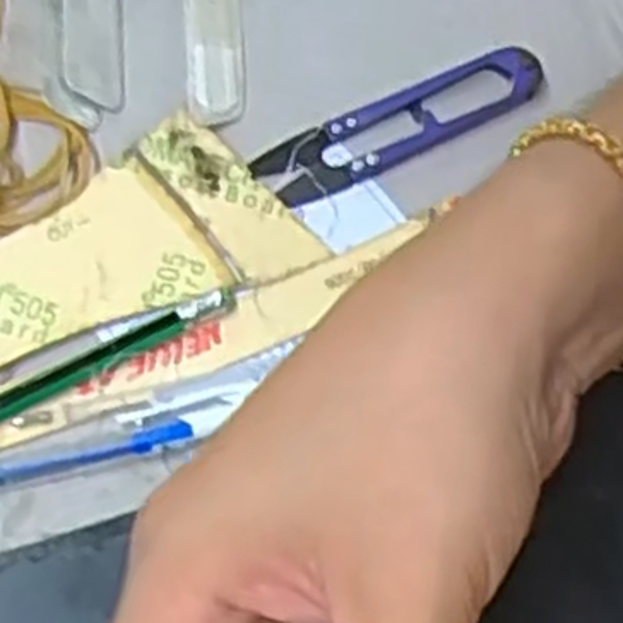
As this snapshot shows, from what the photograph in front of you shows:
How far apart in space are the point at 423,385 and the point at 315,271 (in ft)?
0.525

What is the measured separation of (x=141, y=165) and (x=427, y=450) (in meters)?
0.188

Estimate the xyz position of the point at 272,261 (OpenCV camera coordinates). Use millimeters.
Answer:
(-12, -15, 364)

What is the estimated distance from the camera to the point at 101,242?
36.0cm

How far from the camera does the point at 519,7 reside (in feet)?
1.287

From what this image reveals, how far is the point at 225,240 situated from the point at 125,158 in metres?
0.040

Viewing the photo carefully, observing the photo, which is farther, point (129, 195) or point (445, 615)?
point (129, 195)

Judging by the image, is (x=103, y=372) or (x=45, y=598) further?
(x=103, y=372)

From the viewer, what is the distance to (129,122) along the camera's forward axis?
37.7 centimetres

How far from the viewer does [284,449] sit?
21.2 cm

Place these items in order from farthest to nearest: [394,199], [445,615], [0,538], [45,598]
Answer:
[394,199] → [0,538] → [45,598] → [445,615]

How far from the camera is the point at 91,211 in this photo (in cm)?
36.2

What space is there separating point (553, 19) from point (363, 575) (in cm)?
24.1

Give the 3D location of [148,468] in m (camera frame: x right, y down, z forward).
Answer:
(-0.046, 0.044, 0.345)

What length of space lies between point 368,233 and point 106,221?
0.261ft

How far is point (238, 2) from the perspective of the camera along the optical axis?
0.391 meters

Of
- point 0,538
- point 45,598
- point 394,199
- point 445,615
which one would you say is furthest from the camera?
point 394,199

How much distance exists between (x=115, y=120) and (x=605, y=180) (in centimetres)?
18.9

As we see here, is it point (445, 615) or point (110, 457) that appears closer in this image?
point (445, 615)

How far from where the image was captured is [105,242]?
0.360 meters

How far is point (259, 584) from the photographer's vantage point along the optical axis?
0.219m

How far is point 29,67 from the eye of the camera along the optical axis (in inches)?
14.85

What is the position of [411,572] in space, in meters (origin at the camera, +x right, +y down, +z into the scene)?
(0.016, 0.043, 0.205)
